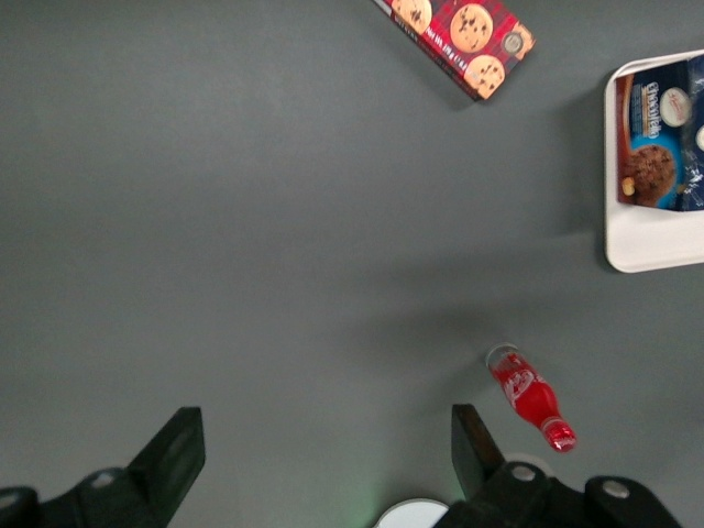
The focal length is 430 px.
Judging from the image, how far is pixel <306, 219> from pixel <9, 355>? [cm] 47.1cm.
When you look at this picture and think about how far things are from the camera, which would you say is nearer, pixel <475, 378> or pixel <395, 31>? Pixel <395, 31>.
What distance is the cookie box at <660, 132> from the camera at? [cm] 45.7cm.
